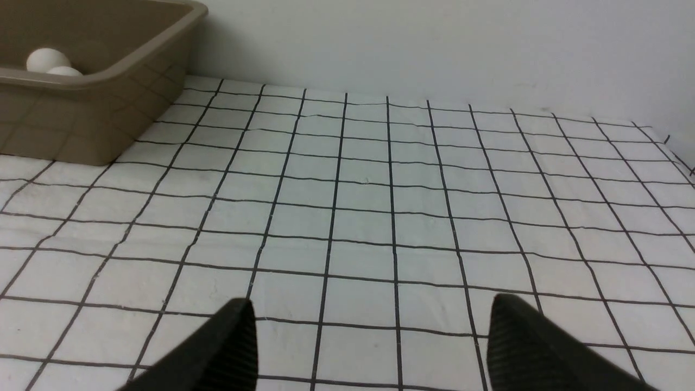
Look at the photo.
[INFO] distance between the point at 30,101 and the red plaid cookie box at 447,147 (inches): Not in this picture.
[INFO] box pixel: 82,119
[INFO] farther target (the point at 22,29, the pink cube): No pink cube visible.
